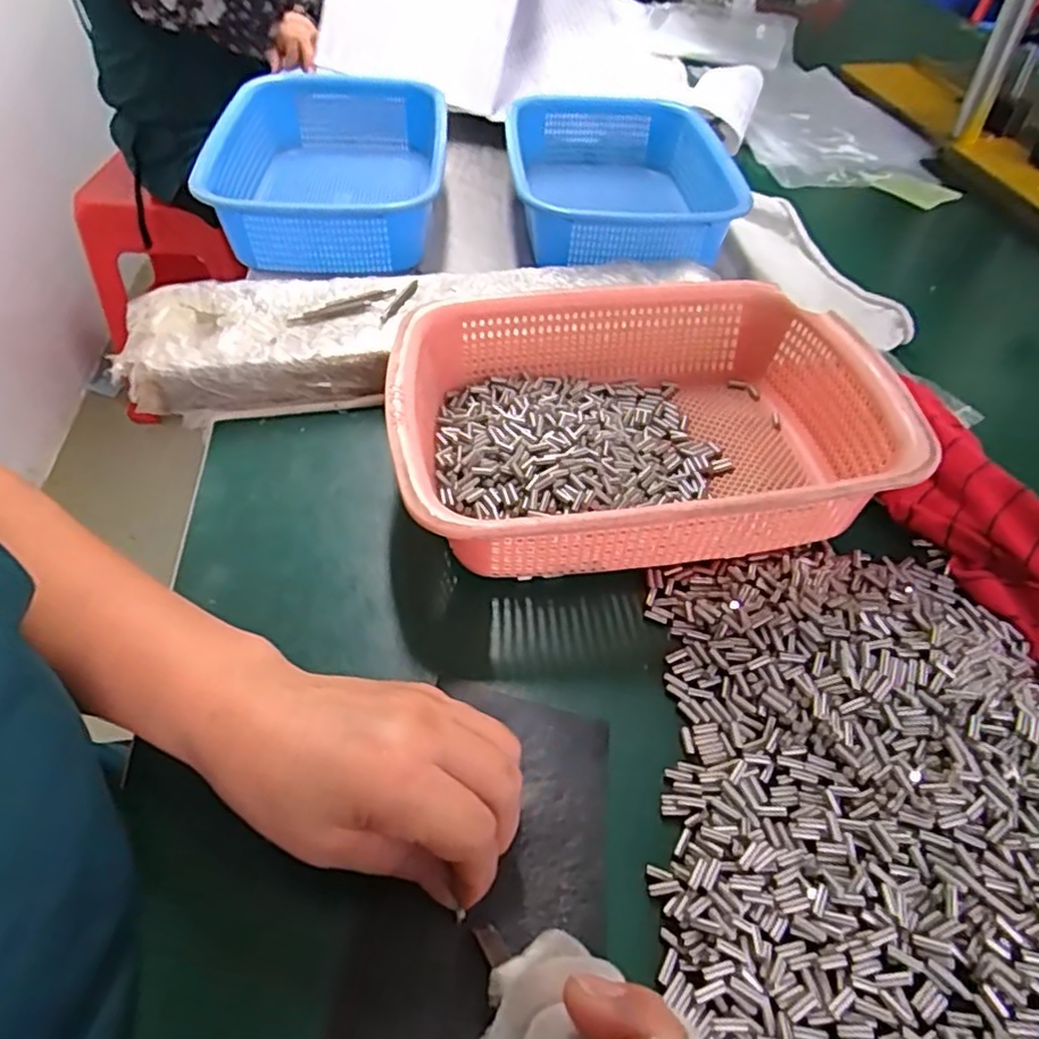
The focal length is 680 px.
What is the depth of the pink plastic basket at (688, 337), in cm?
43.5
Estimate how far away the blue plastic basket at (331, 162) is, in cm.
66.7
